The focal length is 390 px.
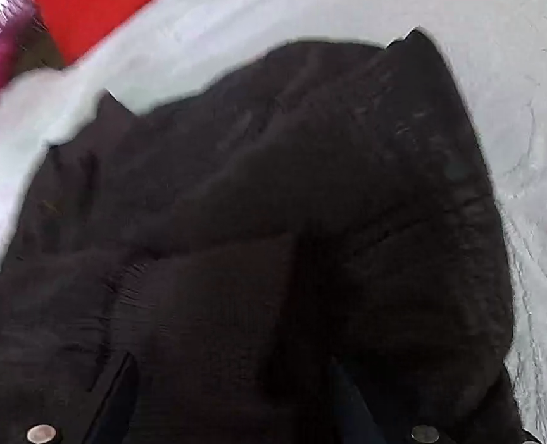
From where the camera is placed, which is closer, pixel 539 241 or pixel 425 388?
pixel 425 388

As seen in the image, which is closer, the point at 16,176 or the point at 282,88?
the point at 282,88

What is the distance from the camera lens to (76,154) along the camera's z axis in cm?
29.8

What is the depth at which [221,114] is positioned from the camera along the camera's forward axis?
203 millimetres

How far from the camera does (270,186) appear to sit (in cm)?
14.9

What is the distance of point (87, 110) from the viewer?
1.255 ft

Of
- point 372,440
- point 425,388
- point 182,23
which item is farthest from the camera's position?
point 182,23

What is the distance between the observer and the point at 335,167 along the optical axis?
5.39 inches

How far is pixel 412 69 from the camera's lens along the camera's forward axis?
0.130 meters

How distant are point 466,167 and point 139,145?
7.88 inches

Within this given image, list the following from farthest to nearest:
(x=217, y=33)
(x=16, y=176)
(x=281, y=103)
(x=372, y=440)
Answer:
(x=16, y=176), (x=217, y=33), (x=281, y=103), (x=372, y=440)

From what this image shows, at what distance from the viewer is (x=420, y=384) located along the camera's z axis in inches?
3.92

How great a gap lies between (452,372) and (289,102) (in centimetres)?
12.9

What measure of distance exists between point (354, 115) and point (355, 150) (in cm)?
1.5

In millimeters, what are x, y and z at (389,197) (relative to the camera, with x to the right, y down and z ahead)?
(39, -9, 127)

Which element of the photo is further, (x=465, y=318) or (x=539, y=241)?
(x=539, y=241)

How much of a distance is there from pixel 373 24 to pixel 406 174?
0.142 metres

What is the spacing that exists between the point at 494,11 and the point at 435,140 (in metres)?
0.135

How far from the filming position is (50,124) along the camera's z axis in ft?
1.449

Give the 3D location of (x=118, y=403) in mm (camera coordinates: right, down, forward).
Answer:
(-40, 48, 89)

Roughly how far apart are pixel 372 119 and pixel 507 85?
3.52 inches

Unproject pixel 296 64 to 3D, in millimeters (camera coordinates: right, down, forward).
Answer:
(13, -78, 182)

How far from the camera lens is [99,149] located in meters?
0.278
